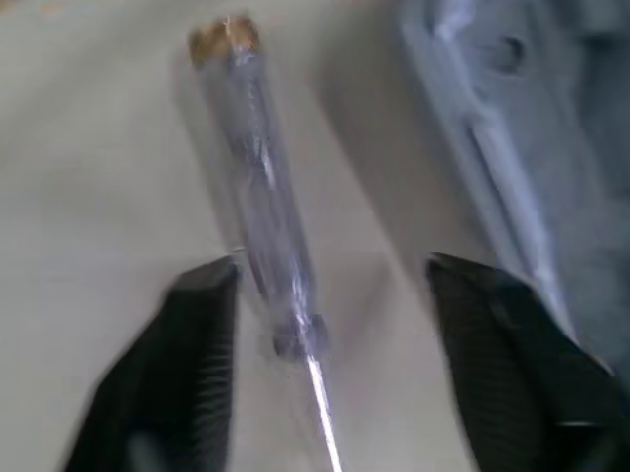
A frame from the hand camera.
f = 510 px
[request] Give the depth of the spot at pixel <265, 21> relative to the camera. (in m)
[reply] Around 0.094 meters.
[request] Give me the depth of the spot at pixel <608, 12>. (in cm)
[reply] Around 9.7 centimeters.
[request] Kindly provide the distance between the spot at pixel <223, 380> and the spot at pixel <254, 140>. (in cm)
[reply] Around 4.9 centimeters.
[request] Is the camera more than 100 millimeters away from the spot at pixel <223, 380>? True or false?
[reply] False.
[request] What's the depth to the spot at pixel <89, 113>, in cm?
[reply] Around 9.5 centimeters.
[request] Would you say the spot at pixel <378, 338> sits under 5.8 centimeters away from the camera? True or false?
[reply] False.
